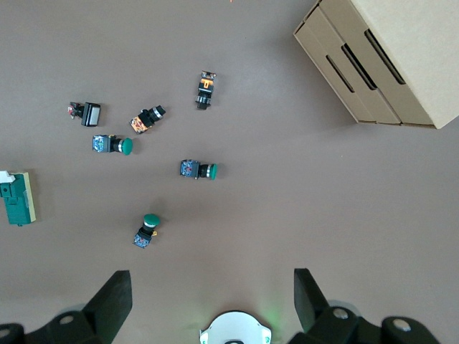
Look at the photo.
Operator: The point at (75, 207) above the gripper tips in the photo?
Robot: yes
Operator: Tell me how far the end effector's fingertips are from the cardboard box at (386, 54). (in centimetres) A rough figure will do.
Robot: 36
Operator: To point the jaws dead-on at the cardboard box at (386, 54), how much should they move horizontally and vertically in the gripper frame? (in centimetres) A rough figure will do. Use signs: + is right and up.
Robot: [21, 19]
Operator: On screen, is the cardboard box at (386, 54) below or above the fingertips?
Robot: above
